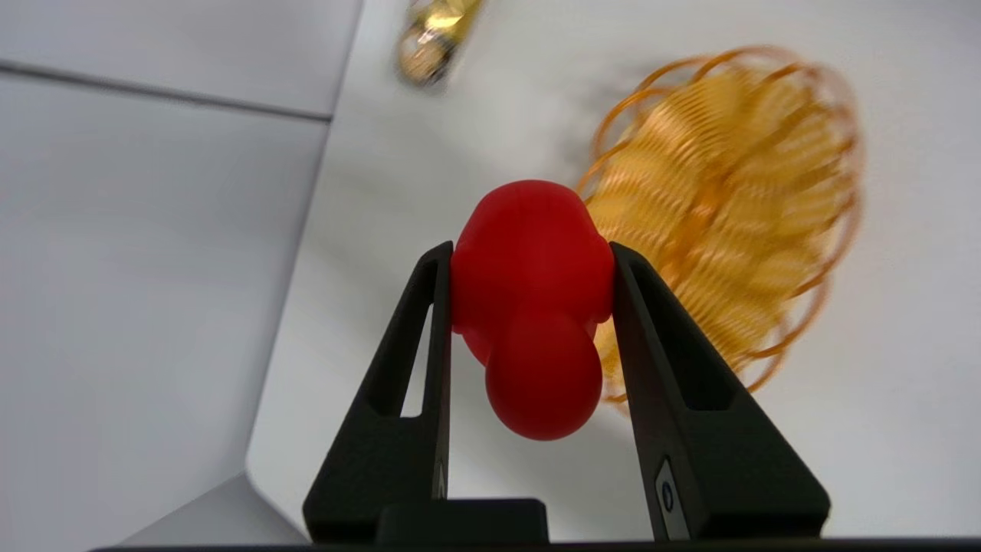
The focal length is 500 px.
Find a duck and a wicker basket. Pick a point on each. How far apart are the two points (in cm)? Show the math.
Duck: at (533, 307), depth ≈ 10.1 cm
Wicker basket: at (736, 222), depth ≈ 25.3 cm
Gap in the image plane ≈ 12.0 cm
Depth gap = 25.3 − 10.1 = 15.2 cm
Total distance = √(gap in the image plane² + depth gap²) = √(12.0² + 15.2²) = 19.4 cm
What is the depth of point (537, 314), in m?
0.101
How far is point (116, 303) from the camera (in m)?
0.317
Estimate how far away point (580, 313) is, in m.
0.105
